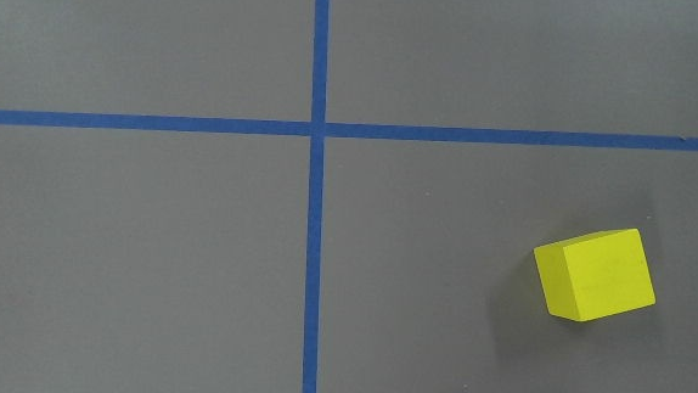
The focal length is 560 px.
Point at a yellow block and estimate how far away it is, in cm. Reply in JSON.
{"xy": [594, 273], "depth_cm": 35.4}
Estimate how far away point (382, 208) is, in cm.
40.0
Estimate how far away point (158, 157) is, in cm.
39.4
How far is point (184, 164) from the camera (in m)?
0.395
